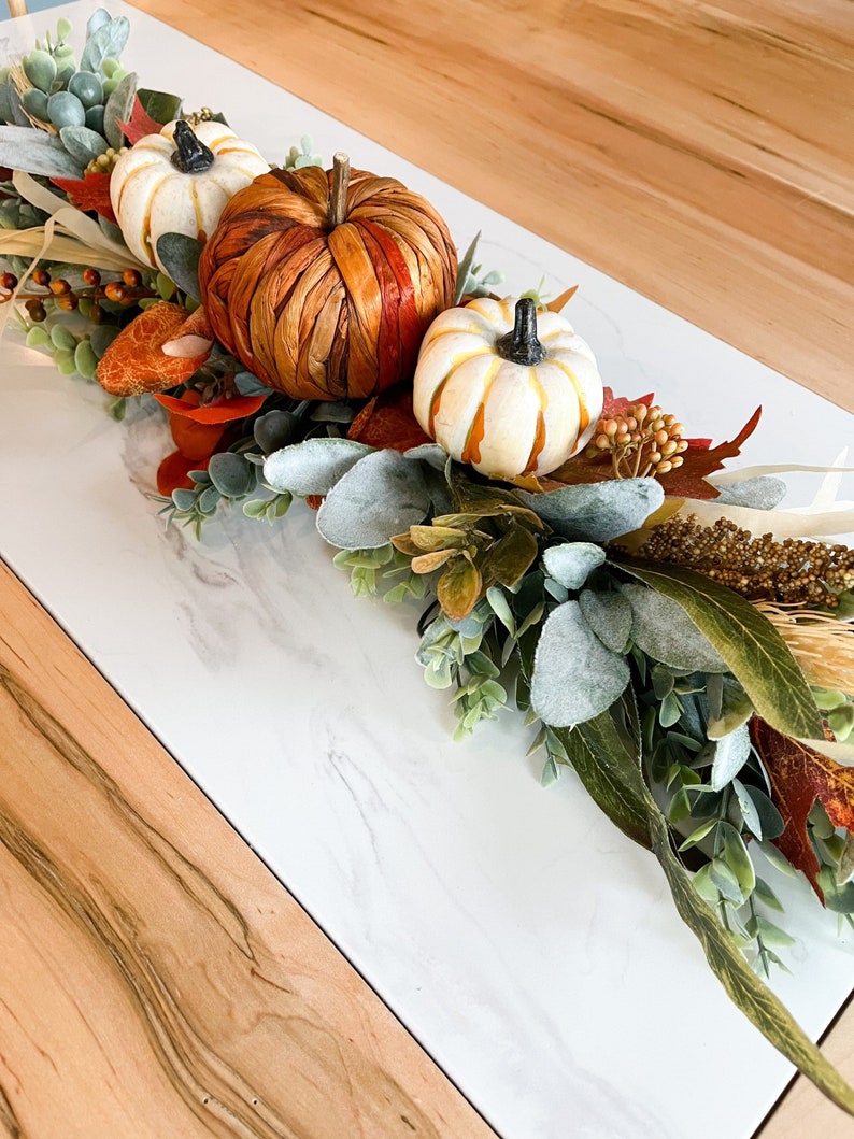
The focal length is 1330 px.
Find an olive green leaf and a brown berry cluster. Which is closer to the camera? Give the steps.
Olive green leaf: pixel (740, 644), depth ≈ 52.0 cm
Brown berry cluster: pixel (640, 442), depth ≈ 59.9 cm
Compare the depths: 52.0 < 59.9
Closer: olive green leaf
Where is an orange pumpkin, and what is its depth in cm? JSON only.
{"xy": [327, 281], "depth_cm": 60.2}
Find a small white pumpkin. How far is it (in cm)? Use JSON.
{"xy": [507, 388], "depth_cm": 58.2}
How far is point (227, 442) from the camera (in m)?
0.704
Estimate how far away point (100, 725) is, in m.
0.629
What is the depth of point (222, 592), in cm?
68.3
